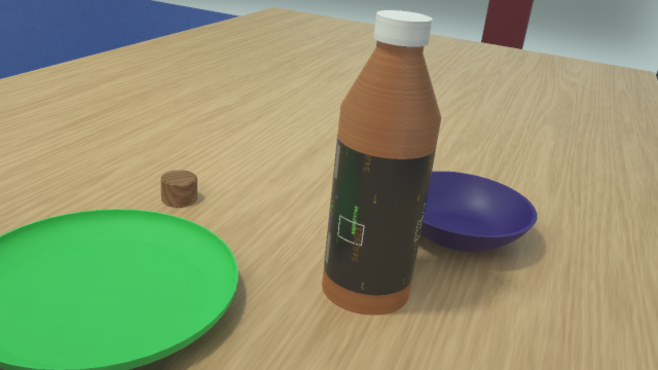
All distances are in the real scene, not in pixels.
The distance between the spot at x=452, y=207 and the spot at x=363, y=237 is 175 mm.
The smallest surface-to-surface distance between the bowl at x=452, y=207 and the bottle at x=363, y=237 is 30 mm.
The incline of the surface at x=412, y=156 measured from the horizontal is 89 degrees.
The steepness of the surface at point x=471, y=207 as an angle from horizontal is 37 degrees.
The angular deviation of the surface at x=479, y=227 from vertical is 90 degrees.
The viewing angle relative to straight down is 65 degrees.
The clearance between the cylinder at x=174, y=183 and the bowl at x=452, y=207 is 154 mm.
